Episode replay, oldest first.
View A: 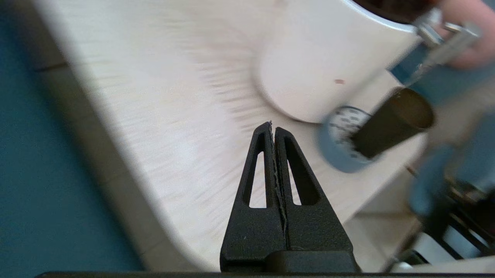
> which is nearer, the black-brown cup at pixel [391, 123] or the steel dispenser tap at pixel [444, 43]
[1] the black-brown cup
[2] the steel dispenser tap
2
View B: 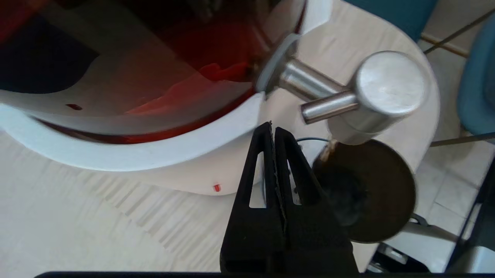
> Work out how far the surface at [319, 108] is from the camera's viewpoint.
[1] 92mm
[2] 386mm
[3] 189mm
1
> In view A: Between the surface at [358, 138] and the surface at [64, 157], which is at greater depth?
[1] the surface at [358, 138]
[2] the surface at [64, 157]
2
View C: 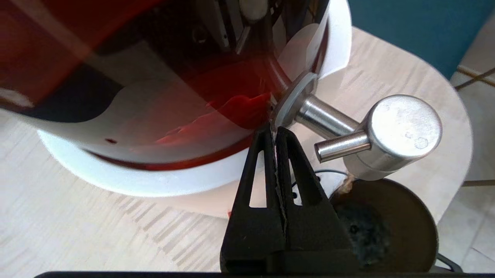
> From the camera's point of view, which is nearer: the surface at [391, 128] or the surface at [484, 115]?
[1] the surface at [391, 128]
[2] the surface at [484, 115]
1
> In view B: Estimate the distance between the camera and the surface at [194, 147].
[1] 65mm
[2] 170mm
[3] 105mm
3
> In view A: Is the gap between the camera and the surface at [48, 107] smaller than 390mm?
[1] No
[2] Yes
1
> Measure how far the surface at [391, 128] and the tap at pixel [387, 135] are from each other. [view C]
3mm
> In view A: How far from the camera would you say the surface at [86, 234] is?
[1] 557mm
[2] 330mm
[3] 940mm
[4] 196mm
1
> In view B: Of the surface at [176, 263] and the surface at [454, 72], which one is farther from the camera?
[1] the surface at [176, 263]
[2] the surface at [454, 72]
2
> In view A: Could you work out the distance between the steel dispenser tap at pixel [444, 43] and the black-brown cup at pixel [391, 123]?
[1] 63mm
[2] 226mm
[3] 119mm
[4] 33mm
3
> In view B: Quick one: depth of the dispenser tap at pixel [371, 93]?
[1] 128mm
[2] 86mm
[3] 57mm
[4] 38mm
2
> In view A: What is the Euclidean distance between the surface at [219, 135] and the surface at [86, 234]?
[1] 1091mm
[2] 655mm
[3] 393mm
3
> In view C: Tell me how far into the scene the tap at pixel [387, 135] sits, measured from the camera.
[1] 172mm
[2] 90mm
2
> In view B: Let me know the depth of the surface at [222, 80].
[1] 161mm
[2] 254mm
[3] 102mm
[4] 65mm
3
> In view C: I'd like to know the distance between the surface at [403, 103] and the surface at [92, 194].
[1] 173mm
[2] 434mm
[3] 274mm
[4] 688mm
2
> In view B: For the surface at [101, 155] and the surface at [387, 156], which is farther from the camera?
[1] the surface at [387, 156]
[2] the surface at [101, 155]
1
